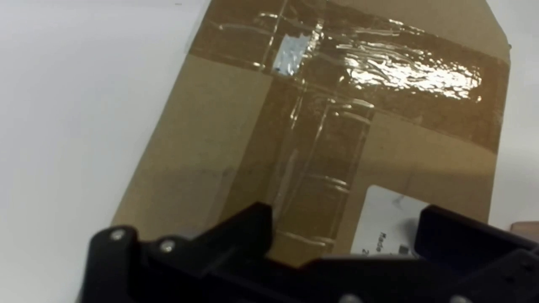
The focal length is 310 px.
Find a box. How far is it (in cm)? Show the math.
Location: (337, 95)
Edges: (154, 132), (500, 132)
Span in the image = 500 - 154 = 346 px
Real span: about 21.9 cm
Distance = focal length * real span / span in the image = 310 * 21.9 / 346 = 19.6 cm
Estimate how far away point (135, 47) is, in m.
0.20
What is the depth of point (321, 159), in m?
0.19
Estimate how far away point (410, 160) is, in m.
0.19
